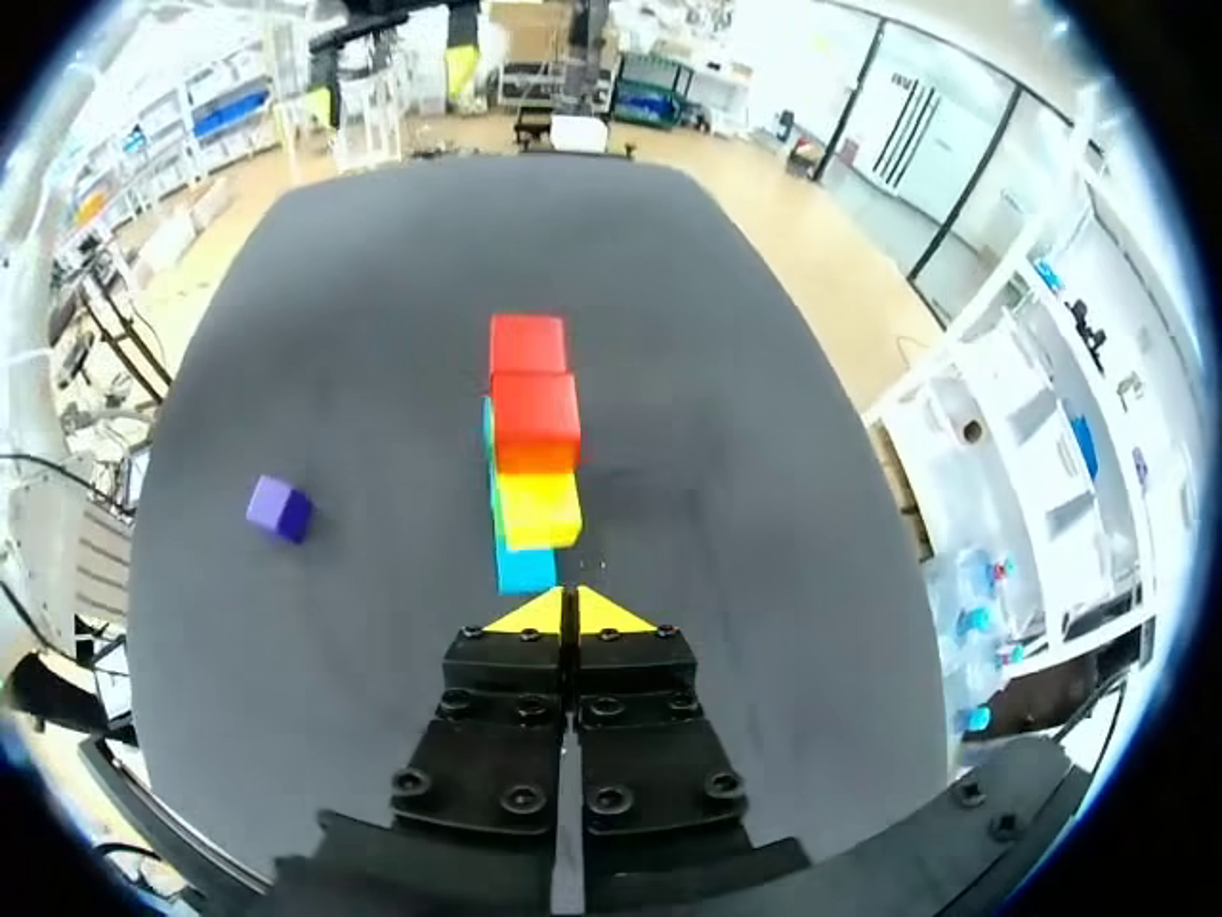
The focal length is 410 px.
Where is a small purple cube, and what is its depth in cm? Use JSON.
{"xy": [281, 511], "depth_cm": 18.5}
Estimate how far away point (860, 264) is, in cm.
227.4
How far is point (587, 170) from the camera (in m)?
0.498
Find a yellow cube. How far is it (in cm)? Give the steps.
Pixel: (541, 511)
Edges: (500, 511), (578, 507)
Apparent size = sqrt((578 - 500)^2 + (511 - 507)^2) = 78 px
Actual size ≈ 3.0 cm
Distance = focal length * actual size / apparent size = 410 * 3.0 / 78 = 15.8 cm
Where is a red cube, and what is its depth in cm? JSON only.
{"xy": [537, 428], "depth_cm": 13.6}
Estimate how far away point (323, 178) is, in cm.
186.8
